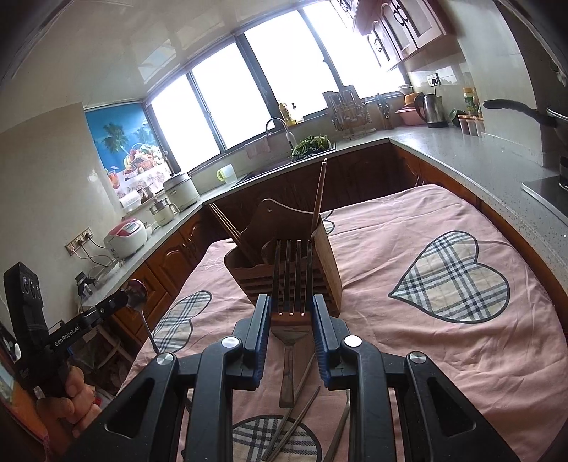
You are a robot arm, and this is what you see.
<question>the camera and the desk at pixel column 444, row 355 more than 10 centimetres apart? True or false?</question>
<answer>True</answer>
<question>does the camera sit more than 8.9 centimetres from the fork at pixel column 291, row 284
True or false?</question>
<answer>True</answer>
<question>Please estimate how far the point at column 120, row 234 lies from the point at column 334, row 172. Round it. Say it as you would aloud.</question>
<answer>One hundred forty centimetres</answer>
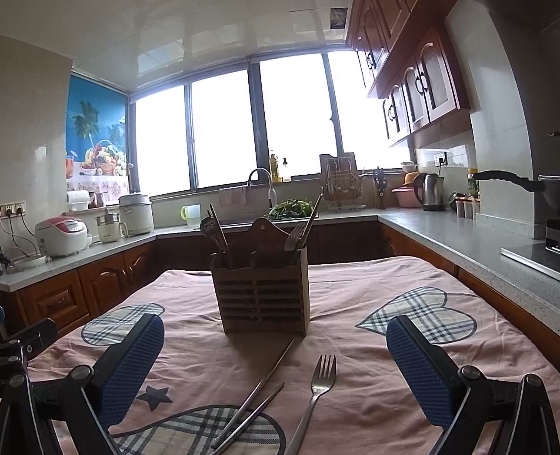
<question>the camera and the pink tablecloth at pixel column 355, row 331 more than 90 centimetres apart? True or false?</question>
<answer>False</answer>
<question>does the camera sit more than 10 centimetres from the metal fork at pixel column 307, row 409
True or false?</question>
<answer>True</answer>
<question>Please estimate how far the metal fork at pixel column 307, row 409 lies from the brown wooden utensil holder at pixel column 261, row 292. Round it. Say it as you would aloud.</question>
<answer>Twenty centimetres</answer>
